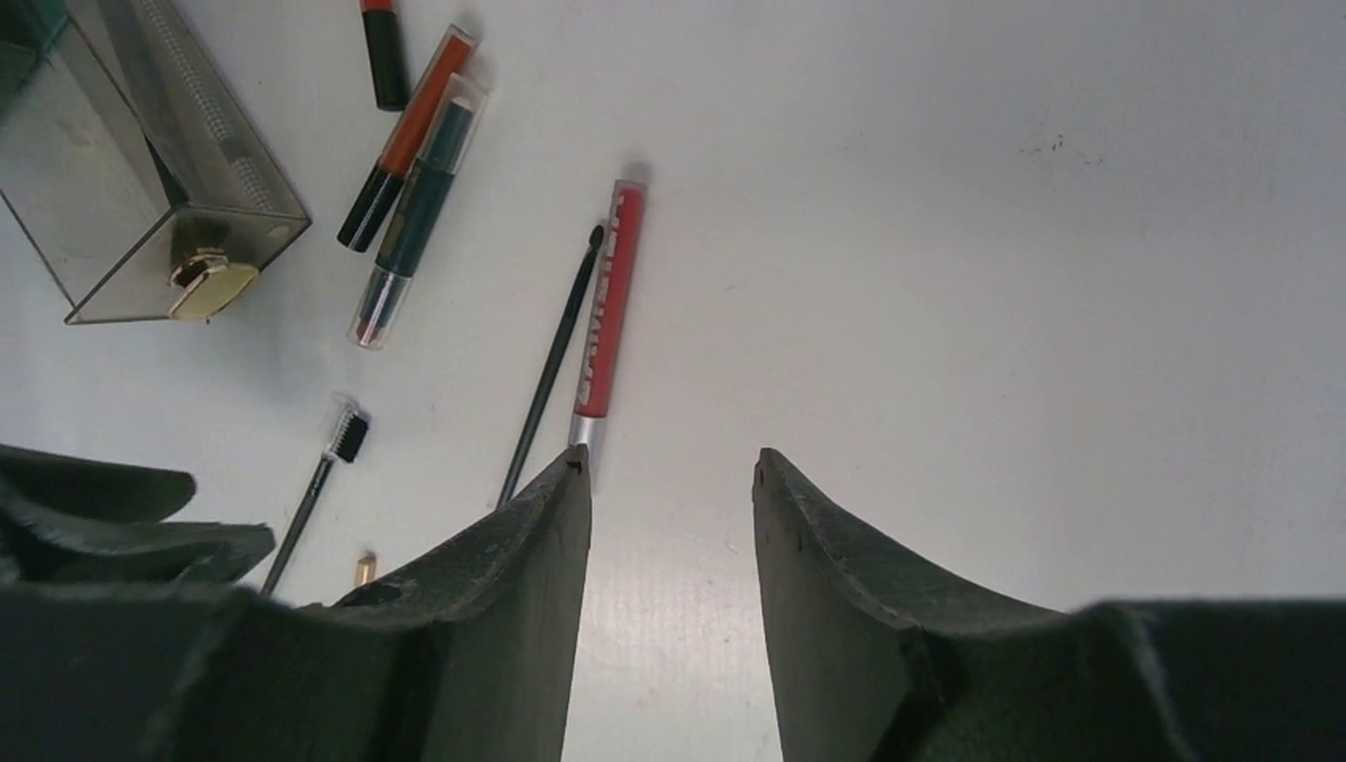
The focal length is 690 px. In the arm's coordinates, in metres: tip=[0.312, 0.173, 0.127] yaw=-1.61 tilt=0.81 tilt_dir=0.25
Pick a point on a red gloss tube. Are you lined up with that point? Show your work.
Red gloss tube: pixel (629, 194)
Where the gripper would land if lowered straight down: (760, 388)
Error right in the image ≈ -0.051 m
Error up in the image ≈ 0.074 m
Image right, in the arm's axes = (cos(yaw), sin(yaw)) = (cos(-1.61), sin(-1.61)) = (-0.039, -0.999)
Image up, in the arm's axes = (-sin(yaw), cos(yaw)) = (0.999, -0.039)
Move = error right × image right + error up × image up = -0.051 × (-0.039, -0.999) + 0.074 × (0.999, -0.039) = (0.076, 0.048) m
Goal = tip + move = (0.312, 0.173) + (0.076, 0.048) = (0.388, 0.221) m
Length of the move = √(0.076² + 0.048²) = 0.090 m
Lined up (within 0.02 m)? 0.090 ≥ 0.02, so no
